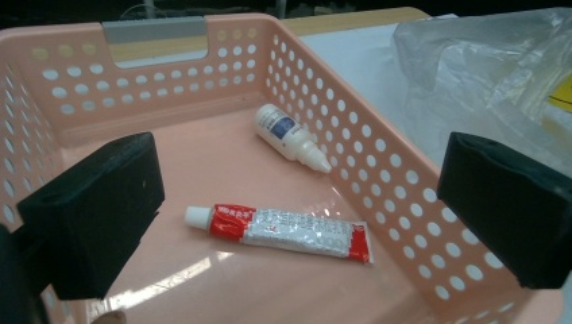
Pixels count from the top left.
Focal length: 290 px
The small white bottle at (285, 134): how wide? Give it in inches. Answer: Approx. 1.1 inches.
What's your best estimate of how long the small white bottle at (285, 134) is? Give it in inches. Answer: Approx. 3.3 inches.
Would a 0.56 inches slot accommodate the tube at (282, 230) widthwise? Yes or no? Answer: No.
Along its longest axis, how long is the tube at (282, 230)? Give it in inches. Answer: Approx. 5.3 inches.
